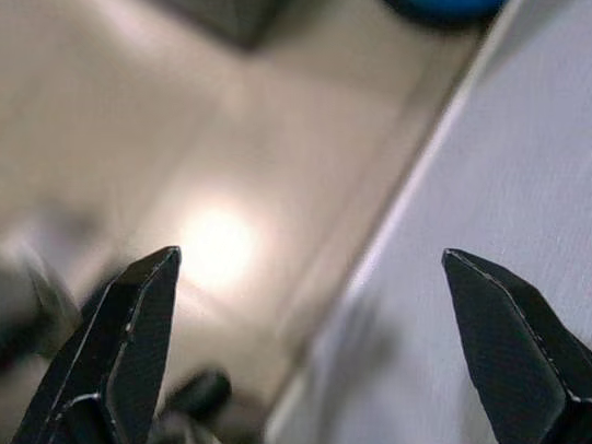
Tell me the distance between the camera and point <364, 261>. I need it in inches. Reply in plain English.
Answer:
Maybe 25.5 in.
Tell me the distance between the camera and point <233, 151>. I need it in inches. Reply in plain English.
Answer:
Maybe 27.2 in.
Tell me the distance between the camera and point <267, 256>. I need it in inches. Reply in plain English.
Answer:
Maybe 25.9 in.
Tell me the distance between the camera and point <101, 369>. I need it in inches. Reply in plain English.
Answer:
Maybe 2.7 in.
Tell me the distance between the camera and point <368, 20>. I need it in inches. Reply in plain English.
Answer:
Maybe 31.9 in.
Tell me the distance between the camera and point <533, 389>. I need it in inches. Reply in plain English.
Answer:
Maybe 3.1 in.
Would point <288, 382> be more than 11 in from the camera in this shot?
Answer:
Yes.
What's the 3D distance point <533, 389> to point <233, 151> (inches)? Reply in plain English.
Answer:
It's about 25.3 in.
